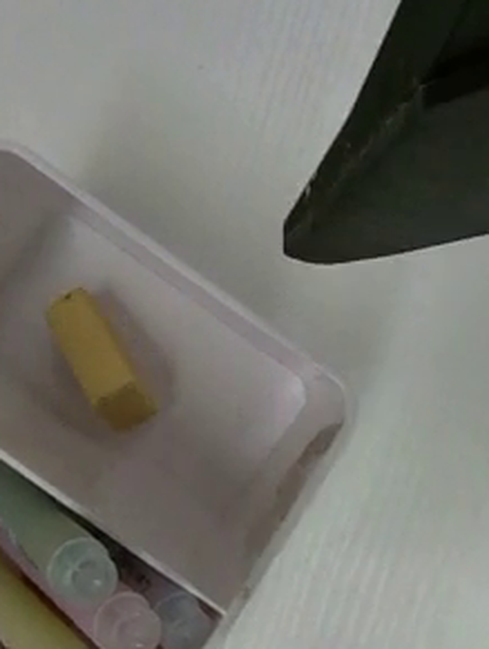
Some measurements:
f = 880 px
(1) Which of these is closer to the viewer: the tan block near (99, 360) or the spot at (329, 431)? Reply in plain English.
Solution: I'd say the spot at (329, 431).
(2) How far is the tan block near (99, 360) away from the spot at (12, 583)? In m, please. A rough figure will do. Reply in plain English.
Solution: 0.07 m
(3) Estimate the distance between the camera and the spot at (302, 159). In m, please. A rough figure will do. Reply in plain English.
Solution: Roughly 0.25 m.
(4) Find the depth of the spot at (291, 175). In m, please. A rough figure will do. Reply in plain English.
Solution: Looks like 0.25 m.
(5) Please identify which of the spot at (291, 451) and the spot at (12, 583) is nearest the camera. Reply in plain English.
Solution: Should be the spot at (12, 583).
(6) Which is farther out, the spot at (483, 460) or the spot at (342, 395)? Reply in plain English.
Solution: The spot at (483, 460) is the more distant one.
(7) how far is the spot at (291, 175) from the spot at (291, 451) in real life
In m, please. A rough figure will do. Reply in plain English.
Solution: My estimate is 0.07 m.
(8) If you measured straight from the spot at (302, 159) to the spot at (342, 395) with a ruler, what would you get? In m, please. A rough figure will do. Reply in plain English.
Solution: Close to 0.09 m.
